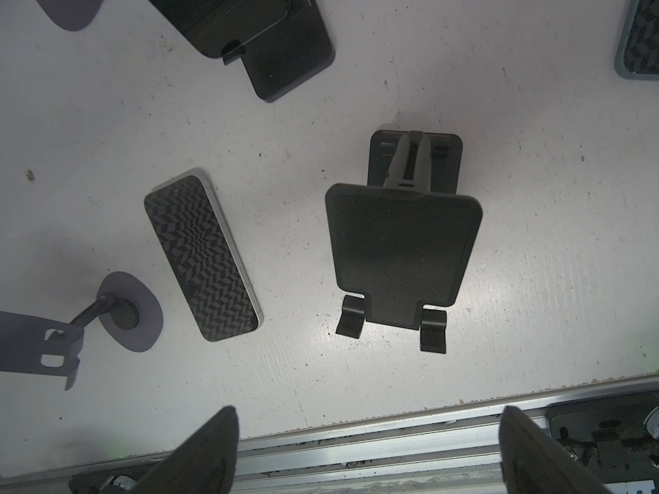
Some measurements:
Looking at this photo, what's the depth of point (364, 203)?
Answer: 12.5 cm
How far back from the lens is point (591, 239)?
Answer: 18.7 cm
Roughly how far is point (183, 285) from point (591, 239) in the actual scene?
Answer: 37.0 cm
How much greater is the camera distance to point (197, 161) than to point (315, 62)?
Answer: 5.8 cm
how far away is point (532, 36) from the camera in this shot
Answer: 18.0 cm
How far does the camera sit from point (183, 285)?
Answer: 30.4 cm
